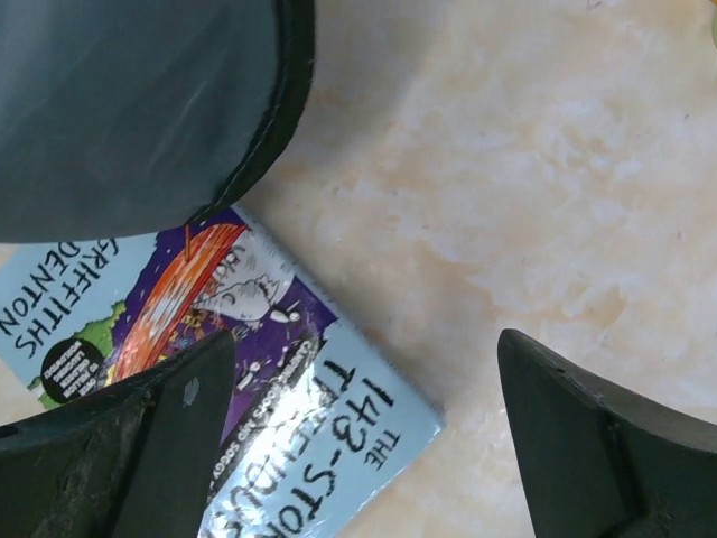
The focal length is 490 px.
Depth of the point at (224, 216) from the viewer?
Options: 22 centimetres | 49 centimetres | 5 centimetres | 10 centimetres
22 centimetres
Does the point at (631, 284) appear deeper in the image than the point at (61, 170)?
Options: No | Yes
Yes
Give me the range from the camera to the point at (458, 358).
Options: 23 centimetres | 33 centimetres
23 centimetres
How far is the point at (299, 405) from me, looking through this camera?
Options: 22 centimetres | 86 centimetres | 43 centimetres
22 centimetres
